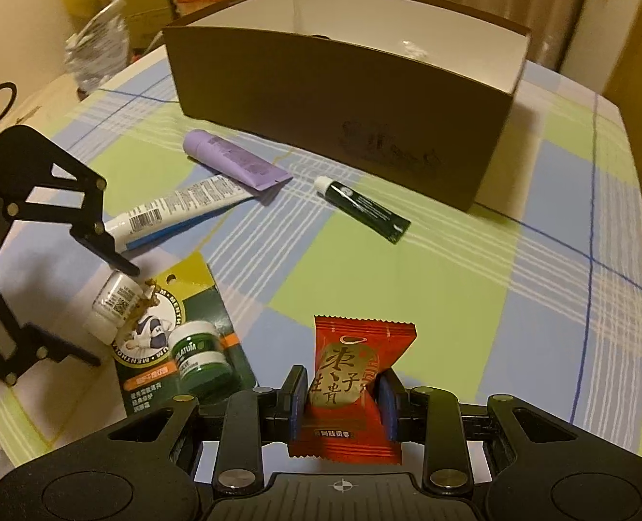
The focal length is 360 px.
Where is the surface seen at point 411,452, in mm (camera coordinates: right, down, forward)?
(47, 101, 167)

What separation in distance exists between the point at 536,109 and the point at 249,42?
1.247 feet

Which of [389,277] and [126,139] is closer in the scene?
[389,277]

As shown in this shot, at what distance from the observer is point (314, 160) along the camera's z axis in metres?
0.327

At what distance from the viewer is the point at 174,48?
1.011ft

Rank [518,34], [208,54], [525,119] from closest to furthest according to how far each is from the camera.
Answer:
1. [208,54]
2. [518,34]
3. [525,119]

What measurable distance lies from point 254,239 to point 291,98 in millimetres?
130

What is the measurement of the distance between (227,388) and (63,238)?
23.3 cm

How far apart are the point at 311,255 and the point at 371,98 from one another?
5.04 inches

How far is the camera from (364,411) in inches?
4.72

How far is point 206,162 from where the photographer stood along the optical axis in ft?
1.018

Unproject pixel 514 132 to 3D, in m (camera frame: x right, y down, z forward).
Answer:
(0.224, -0.157, 0.364)

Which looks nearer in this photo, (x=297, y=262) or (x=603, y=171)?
(x=297, y=262)

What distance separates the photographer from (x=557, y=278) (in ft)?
0.810

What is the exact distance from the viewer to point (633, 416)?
0.566 feet

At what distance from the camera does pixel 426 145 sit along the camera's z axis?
0.259 m

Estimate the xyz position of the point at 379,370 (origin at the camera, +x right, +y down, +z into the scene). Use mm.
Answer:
(21, 40, 128)

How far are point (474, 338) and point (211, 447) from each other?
179 mm

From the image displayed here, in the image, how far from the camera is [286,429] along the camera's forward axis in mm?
91

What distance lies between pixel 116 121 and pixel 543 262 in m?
0.507

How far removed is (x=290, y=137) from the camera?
33.2 cm

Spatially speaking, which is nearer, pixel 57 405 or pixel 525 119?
pixel 57 405

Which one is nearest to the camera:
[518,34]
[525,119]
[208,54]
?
[208,54]
